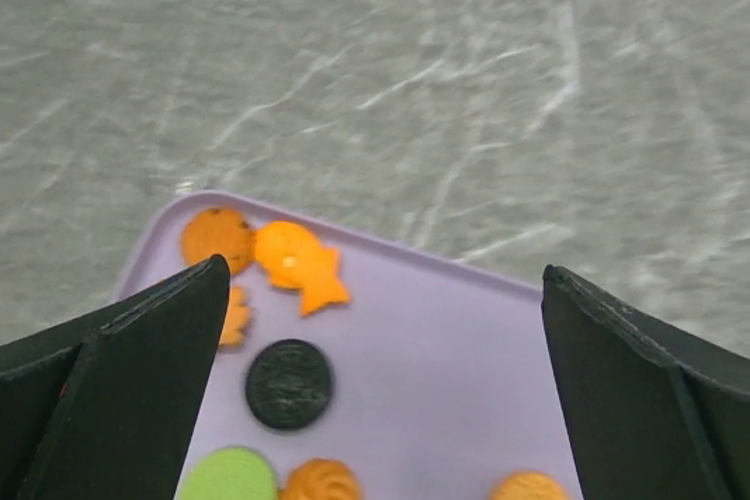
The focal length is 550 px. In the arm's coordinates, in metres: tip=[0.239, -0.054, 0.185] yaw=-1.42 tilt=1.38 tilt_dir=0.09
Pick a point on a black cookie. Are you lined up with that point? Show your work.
Black cookie: at (290, 375)
Spot straight below the gripper: (314, 381)
Offset right in the image ≈ -0.013 m
Offset up in the image ≈ 0.003 m
Image right, in the arm's axes = (cos(yaw), sin(yaw)) = (cos(-1.42), sin(-1.42)) = (0.150, -0.989)
Image up, in the arm's axes = (-sin(yaw), cos(yaw)) = (0.989, 0.150)
Move = offset right · image right + offset up · image up = -0.013 · (0.150, -0.989) + 0.003 · (0.989, 0.150) = (0.001, 0.013) m
New position = tip + move = (0.239, -0.054) + (0.001, 0.013) = (0.240, -0.041) m
Length of the move = √(0.001² + 0.013²) = 0.013 m
Lined up (within 0.02 m)? 0.013 < 0.02, so yes
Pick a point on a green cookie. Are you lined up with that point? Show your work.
Green cookie: at (228, 495)
Spot straight below the gripper: (314, 381)
Offset right in the image ≈ -0.035 m
Offset up in the image ≈ -0.052 m
Image right, in the arm's axes = (cos(yaw), sin(yaw)) = (cos(-1.42), sin(-1.42)) = (0.150, -0.989)
Image up, in the arm's axes = (-sin(yaw), cos(yaw)) = (0.989, 0.150)
Move = offset right · image right + offset up · image up = -0.035 · (0.150, -0.989) + (-0.052) · (0.989, 0.150) = (-0.057, 0.027) m
New position = tip + move = (0.239, -0.054) + (-0.057, 0.027) = (0.182, -0.027) m
Length of the move = √((-0.057)² + 0.027²) = 0.063 m
Lined up (within 0.02 m)? 0.063 ≥ 0.02, so no
